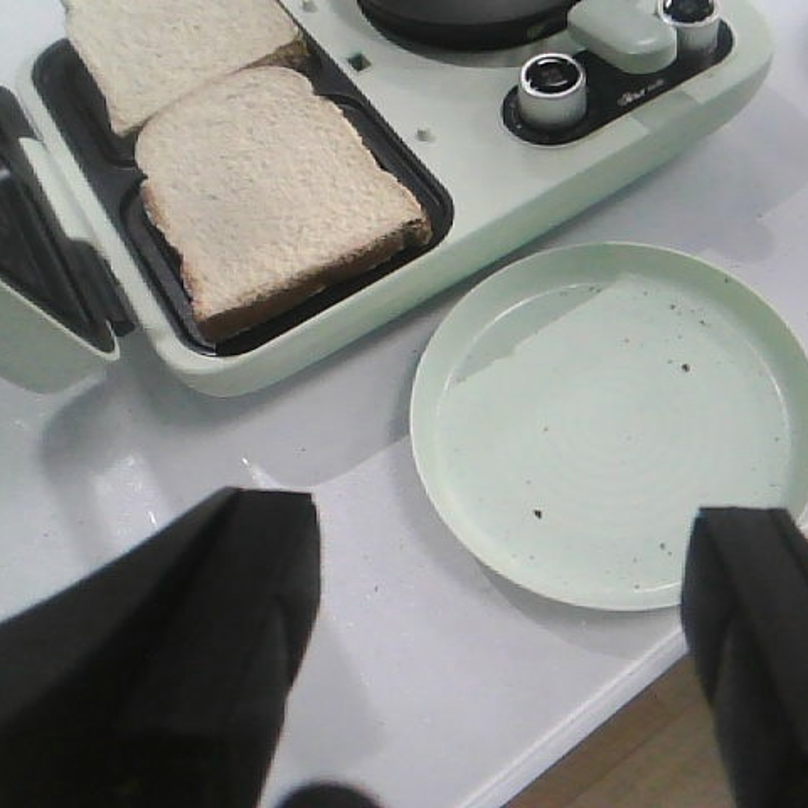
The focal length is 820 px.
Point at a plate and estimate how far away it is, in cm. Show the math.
Pixel: (611, 388)
Edges: (454, 533), (766, 306)
Span in the image = √((766 - 454)² + (533 - 306)²) = 386 px
True span ≈ 18.3 cm
Depth = focal length · true span / span in the image = 820 · 18.3 / 386 = 38.9 cm
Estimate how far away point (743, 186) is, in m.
0.460
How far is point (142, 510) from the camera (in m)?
0.382
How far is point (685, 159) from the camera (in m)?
0.472
